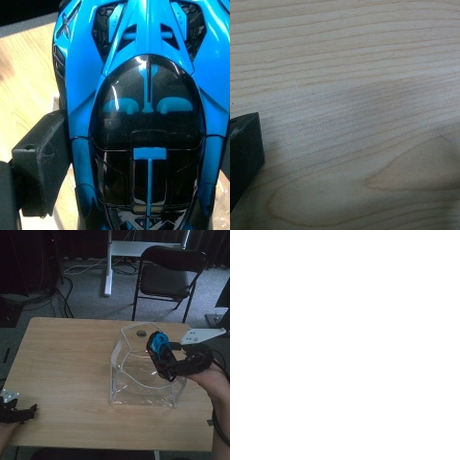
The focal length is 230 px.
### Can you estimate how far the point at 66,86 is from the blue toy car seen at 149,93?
3.0 cm.

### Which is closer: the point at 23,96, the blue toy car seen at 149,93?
The blue toy car seen at 149,93.

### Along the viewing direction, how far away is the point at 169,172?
8.2 cm.

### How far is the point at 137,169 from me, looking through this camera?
8.2 cm.

